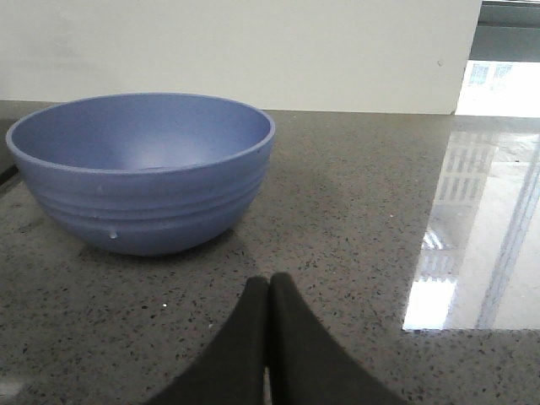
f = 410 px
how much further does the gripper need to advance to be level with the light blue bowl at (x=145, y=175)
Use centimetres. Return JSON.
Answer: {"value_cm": 7.7}
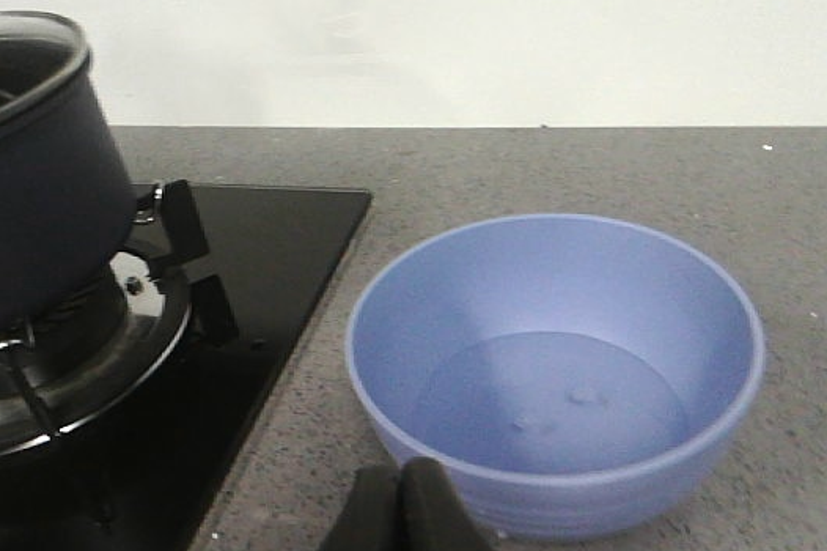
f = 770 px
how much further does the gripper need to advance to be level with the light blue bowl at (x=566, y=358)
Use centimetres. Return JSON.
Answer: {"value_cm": 21.9}
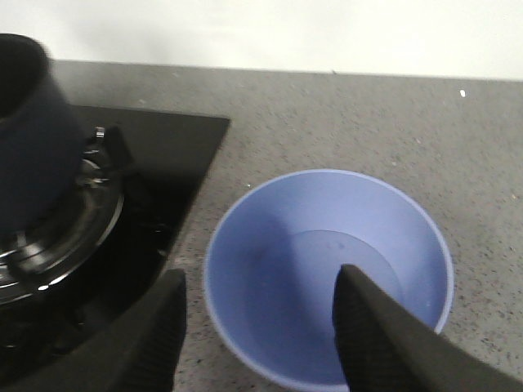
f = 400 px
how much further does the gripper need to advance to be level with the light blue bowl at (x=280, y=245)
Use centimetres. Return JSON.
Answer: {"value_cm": 18.2}
